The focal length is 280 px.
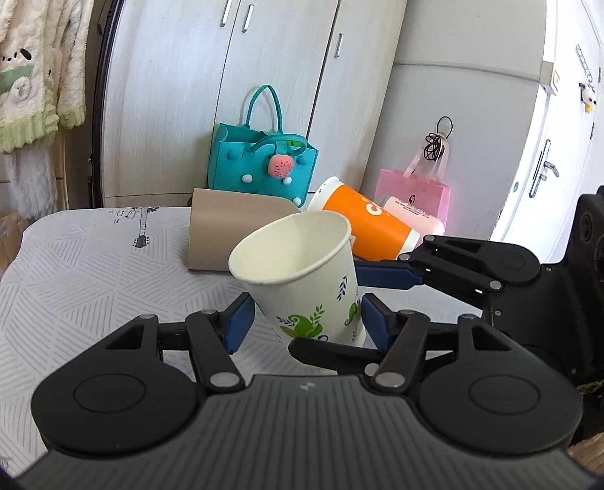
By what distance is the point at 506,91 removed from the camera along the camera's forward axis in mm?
632

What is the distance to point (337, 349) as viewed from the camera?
12.2 centimetres

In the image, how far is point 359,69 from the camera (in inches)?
37.42

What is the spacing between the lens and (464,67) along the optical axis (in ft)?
2.481

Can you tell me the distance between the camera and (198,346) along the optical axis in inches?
2.98

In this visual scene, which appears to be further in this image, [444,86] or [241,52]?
[444,86]

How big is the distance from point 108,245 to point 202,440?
27.5 cm

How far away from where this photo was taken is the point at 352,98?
100.4cm

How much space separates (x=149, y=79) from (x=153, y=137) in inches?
6.86

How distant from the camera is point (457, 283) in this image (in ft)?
0.472

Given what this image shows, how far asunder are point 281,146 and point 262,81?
26.5 centimetres

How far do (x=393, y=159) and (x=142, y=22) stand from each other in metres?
1.052

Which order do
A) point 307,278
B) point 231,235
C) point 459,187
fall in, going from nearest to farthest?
point 307,278 → point 231,235 → point 459,187

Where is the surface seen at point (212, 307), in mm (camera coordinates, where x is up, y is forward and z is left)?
(-60, 216, 76)

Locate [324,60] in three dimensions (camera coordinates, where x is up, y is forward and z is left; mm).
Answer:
(615, 860, -67)

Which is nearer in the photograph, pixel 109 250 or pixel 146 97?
pixel 109 250

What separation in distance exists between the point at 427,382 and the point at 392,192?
101.4 centimetres

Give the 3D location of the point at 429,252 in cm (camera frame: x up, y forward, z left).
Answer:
(-1.2, 17.1, -8.1)

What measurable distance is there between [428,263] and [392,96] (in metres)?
1.157

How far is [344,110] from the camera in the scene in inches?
39.98

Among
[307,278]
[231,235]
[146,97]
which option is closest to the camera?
[307,278]

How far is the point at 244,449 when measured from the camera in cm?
3.9

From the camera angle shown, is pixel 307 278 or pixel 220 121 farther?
pixel 220 121
